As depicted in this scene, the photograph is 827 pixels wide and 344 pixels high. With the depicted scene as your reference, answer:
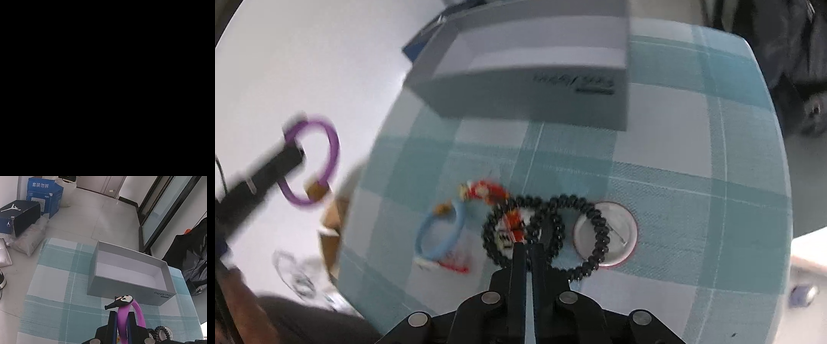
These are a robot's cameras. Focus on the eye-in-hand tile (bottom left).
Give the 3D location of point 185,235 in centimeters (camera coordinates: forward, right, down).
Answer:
(56.6, 39.1, -13.4)

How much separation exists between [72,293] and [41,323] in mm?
84

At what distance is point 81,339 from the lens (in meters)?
0.192

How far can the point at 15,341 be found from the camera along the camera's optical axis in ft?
1.431

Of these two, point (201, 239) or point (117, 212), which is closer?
point (201, 239)

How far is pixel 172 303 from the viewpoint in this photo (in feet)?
1.015

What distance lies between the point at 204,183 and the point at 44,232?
3.878 ft

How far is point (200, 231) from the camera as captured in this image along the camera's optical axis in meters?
0.438

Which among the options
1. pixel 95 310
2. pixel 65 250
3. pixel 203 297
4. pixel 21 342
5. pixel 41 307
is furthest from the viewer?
pixel 203 297

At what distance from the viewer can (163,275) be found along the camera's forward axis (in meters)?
0.309

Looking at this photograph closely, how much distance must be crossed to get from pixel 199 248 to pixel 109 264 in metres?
0.306

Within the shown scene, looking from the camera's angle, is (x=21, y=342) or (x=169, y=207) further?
(x=169, y=207)

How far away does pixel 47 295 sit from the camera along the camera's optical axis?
228 mm

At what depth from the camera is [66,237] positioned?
3.425 feet

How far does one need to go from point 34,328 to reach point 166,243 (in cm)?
97.4

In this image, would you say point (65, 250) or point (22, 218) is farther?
point (22, 218)

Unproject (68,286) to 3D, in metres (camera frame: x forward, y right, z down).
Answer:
(0.257, -0.069, 0.051)

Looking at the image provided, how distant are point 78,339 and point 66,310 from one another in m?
0.054

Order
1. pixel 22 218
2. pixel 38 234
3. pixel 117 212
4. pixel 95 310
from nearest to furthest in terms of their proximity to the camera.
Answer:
pixel 95 310, pixel 22 218, pixel 38 234, pixel 117 212

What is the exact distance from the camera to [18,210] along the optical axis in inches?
27.83

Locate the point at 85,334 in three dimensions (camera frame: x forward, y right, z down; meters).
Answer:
(0.201, -0.034, 0.123)

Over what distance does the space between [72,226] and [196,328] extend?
1168 millimetres

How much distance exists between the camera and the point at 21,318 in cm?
18.1
